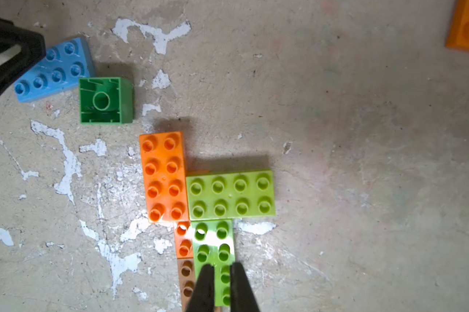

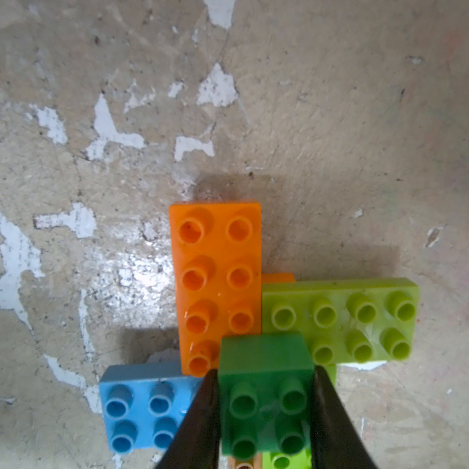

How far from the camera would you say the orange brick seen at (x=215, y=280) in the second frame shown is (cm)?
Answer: Approx. 9.6 centimeters.
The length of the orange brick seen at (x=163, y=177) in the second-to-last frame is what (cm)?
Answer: Approx. 6.3 centimeters.
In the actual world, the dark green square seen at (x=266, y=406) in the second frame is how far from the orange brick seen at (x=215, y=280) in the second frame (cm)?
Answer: Approx. 4.2 centimeters.
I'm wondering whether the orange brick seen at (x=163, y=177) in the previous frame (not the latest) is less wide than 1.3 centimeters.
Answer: No.
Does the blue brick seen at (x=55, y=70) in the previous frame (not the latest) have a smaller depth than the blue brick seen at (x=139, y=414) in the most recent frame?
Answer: No.
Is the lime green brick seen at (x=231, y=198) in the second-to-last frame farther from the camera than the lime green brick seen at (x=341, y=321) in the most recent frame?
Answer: Yes.
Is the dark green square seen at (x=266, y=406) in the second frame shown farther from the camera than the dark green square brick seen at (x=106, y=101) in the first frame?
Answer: No.
